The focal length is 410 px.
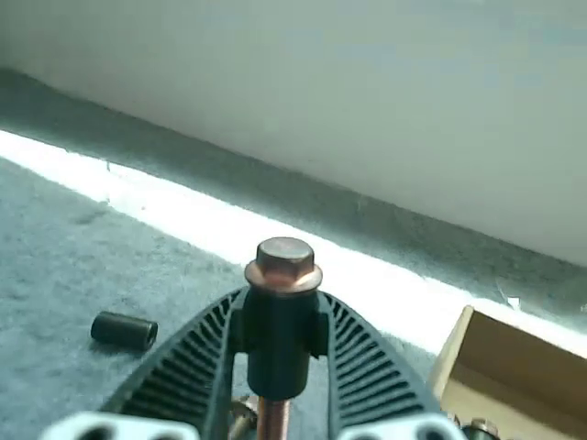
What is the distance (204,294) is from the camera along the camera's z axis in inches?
11.92

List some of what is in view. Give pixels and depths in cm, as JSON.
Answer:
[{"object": "black cylindrical sleeve", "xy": [277, 356], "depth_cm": 11.7}]

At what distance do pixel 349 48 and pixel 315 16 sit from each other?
49mm

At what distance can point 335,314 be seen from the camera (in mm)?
116

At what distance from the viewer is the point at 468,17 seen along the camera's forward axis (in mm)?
375

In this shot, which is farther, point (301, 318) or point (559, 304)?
point (559, 304)

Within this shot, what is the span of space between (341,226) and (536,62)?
0.229 metres

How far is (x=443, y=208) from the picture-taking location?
46.5cm

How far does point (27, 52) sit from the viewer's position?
617mm

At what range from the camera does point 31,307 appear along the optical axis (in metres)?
0.266

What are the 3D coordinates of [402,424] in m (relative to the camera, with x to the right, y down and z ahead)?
(0.017, 0.036, 0.073)

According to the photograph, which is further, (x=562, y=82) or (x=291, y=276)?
(x=562, y=82)

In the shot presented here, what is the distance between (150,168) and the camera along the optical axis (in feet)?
1.498

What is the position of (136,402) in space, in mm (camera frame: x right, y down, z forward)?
(-32, 34, 78)

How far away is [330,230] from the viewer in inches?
16.16

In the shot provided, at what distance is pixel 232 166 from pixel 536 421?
0.384 metres

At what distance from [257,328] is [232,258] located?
23.6 centimetres

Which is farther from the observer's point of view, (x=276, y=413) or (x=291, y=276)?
(x=276, y=413)
